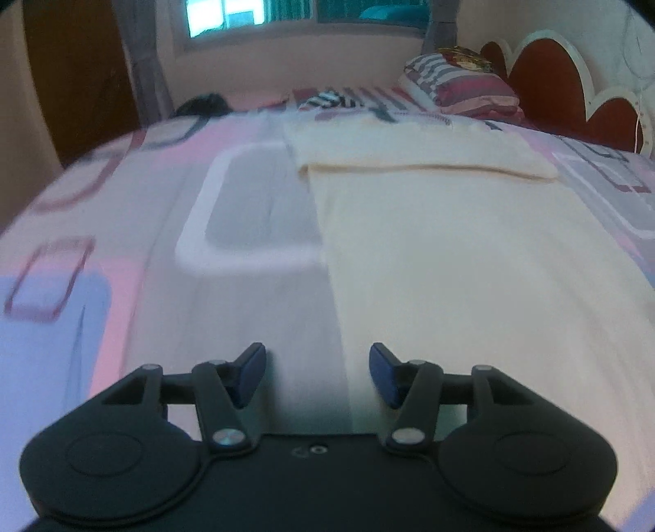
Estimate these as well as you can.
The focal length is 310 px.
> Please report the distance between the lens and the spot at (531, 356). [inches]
6.1
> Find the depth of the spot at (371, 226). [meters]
0.242
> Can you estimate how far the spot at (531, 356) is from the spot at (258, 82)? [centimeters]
196.8
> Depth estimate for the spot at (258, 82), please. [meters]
1.575
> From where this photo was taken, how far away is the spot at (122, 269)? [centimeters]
21.3
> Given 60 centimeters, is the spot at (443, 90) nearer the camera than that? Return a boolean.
false
